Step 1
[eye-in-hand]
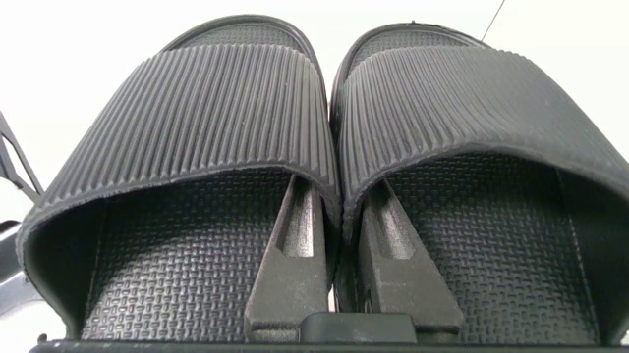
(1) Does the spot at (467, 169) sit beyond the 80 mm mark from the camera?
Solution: yes
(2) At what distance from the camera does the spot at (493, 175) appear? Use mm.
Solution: I'd estimate 118 mm.
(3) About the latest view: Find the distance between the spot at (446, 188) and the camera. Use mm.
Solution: Roughly 109 mm from the viewpoint.
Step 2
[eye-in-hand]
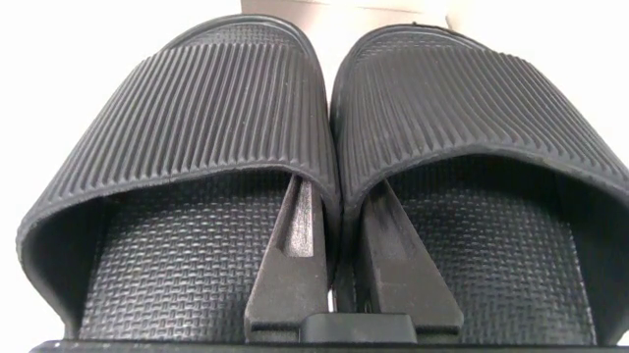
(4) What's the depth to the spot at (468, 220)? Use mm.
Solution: Maybe 109 mm.
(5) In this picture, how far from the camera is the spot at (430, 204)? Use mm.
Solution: 112 mm or so.
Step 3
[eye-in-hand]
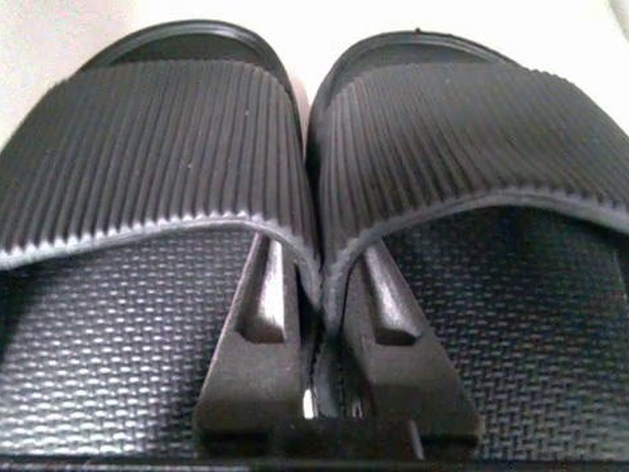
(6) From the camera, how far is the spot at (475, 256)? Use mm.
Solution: 149 mm, roughly.
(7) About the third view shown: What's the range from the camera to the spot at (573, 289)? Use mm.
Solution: Roughly 148 mm from the viewpoint.
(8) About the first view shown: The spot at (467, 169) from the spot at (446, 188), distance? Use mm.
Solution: The distance is about 16 mm.
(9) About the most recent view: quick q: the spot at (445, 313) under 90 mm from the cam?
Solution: no
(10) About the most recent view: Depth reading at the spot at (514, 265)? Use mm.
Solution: Estimated at 150 mm.
